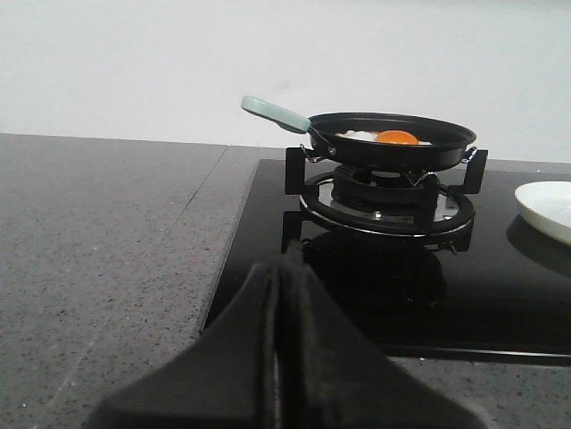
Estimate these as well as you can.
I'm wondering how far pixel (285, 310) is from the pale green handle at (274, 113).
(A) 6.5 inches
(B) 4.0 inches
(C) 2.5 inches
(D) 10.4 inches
D
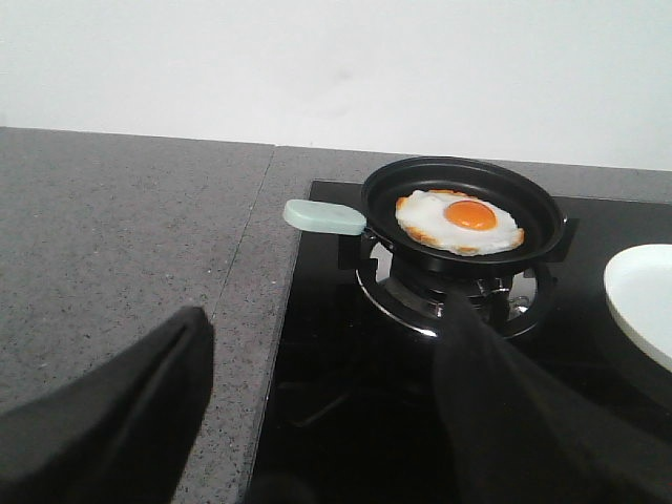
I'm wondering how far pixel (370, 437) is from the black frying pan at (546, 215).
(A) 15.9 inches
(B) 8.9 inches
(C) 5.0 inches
B
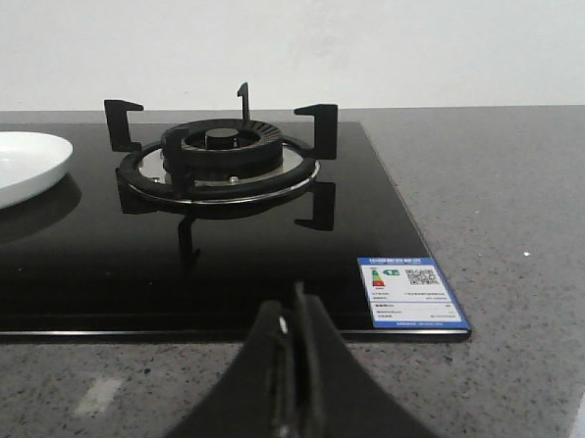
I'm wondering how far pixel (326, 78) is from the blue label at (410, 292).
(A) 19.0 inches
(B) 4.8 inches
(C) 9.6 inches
A
